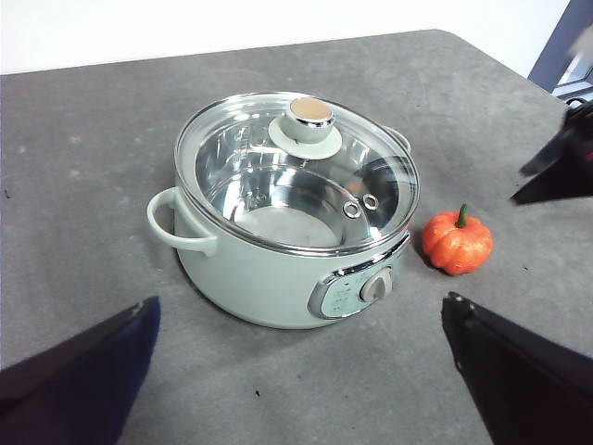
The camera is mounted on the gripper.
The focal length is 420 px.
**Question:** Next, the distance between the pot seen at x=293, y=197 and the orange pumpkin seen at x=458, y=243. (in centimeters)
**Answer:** approx 20.5 centimeters

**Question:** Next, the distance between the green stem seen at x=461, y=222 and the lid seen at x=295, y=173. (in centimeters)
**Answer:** approx 21.0 centimeters

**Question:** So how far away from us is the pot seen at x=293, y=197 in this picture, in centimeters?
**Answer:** 52.6 centimeters, roughly.

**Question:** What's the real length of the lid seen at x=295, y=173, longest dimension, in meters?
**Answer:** It measures roughly 0.235 meters.

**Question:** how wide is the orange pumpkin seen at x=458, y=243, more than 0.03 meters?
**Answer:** Yes

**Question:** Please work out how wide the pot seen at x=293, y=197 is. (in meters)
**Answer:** Something like 0.217 meters.

